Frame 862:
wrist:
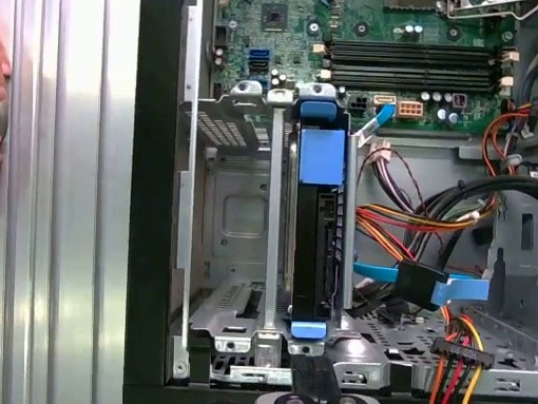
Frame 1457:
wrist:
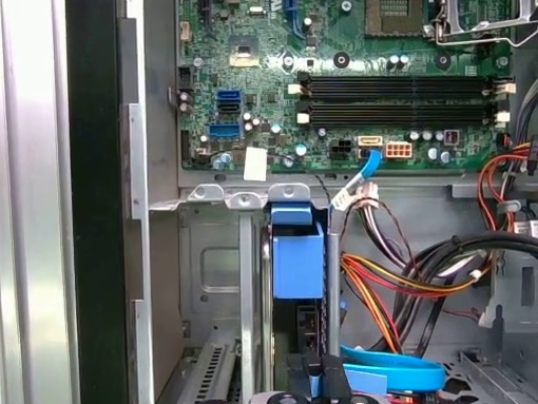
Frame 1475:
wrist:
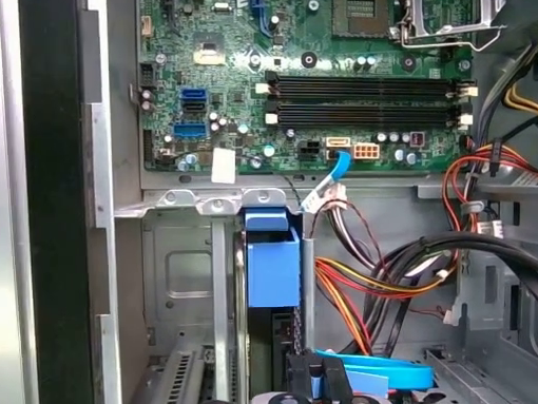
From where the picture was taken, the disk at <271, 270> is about one hundred sixty-eight millimetres away.
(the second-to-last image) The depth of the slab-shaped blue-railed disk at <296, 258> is one hundred seventy-four millimetres.
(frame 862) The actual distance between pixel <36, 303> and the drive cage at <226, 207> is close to one hundred eighty-nine millimetres.
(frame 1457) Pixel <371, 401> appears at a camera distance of one hundred ten millimetres.
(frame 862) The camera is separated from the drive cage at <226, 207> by three hundred fifty-nine millimetres.
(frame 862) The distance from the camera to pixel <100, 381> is three hundred sixty-five millimetres.
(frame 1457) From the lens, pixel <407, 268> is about two hundred eighty-three millimetres away.
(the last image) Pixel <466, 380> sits two hundred ninety-five millimetres from the camera.
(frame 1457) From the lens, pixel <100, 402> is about one hundred sixty millimetres away.
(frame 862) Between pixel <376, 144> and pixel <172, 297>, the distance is two hundred twenty-two millimetres.
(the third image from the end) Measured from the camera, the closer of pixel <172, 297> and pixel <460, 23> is pixel <172, 297>.
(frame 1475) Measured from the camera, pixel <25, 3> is one hundred forty millimetres away.
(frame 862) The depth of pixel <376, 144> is three hundred forty-two millimetres.
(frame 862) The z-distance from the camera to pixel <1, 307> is three hundred sixty-eight millimetres.
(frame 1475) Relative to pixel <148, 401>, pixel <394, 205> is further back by eighty-four millimetres.
